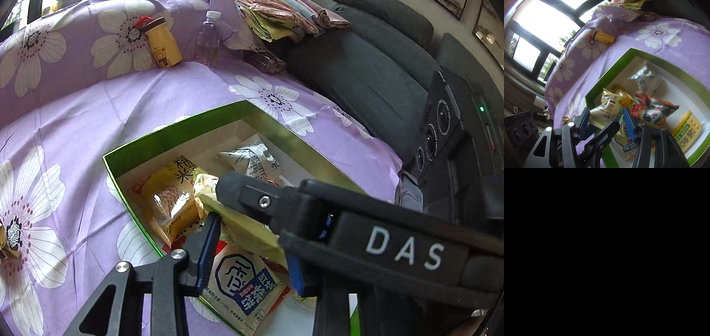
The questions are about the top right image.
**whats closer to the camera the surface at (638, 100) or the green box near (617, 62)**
the surface at (638, 100)

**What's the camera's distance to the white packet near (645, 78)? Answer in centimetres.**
about 15.3 cm

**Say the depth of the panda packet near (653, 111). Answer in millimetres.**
about 98 mm

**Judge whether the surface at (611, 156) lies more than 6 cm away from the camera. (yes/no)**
yes

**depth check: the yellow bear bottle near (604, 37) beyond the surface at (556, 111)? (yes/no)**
no

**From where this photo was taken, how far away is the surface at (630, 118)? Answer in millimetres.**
about 91 mm

